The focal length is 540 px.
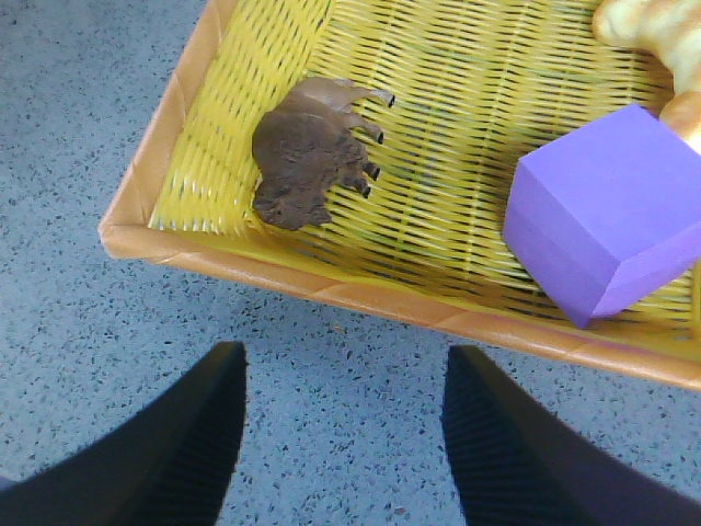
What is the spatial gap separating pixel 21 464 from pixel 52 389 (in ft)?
0.109

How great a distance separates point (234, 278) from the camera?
0.626ft

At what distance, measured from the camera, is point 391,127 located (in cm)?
29.6

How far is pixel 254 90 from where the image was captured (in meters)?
0.264

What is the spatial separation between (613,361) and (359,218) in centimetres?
13.4

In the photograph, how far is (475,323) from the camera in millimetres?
185

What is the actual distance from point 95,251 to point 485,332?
20.3 centimetres

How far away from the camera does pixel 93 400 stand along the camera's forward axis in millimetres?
251

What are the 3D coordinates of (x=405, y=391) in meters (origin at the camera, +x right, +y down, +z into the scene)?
(0.027, 0.065, 0.250)

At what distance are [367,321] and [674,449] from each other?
0.147 meters

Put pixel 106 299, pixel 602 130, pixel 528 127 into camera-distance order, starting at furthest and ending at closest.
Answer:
pixel 528 127, pixel 106 299, pixel 602 130

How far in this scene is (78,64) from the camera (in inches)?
12.47

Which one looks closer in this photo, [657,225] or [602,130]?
[657,225]

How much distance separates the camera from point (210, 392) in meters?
0.093

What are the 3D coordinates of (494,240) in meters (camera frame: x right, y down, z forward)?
(0.073, -0.005, 0.269)

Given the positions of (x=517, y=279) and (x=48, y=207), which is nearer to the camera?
(x=517, y=279)

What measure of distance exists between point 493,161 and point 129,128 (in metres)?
0.201

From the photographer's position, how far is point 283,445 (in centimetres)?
24.2

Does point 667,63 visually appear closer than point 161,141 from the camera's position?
No

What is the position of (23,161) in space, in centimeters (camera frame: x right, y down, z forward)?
(-17.6, -4.8, 29.6)

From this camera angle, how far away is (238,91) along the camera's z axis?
252 mm

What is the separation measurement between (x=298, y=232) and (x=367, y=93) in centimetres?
8.3

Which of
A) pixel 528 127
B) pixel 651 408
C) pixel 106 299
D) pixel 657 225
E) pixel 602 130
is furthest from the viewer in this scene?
pixel 528 127
